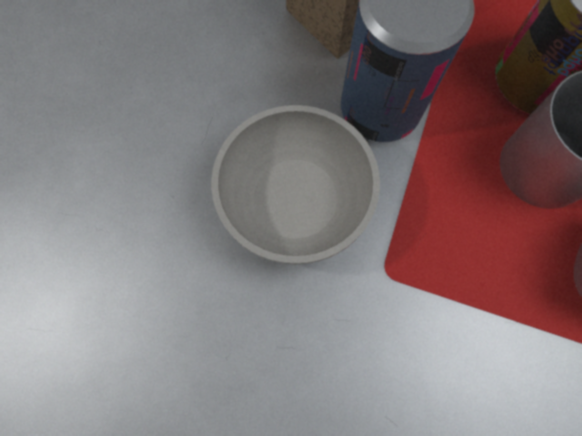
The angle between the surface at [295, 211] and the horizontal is 0°.
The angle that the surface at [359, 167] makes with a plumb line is 23°.
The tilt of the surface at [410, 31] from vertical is 90°.
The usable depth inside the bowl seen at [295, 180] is 3.7 cm.
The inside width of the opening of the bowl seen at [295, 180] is 10.5 cm.
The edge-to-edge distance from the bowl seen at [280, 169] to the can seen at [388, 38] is 1.7 cm.
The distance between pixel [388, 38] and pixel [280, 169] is 13.2 cm.
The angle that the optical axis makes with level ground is 73°.
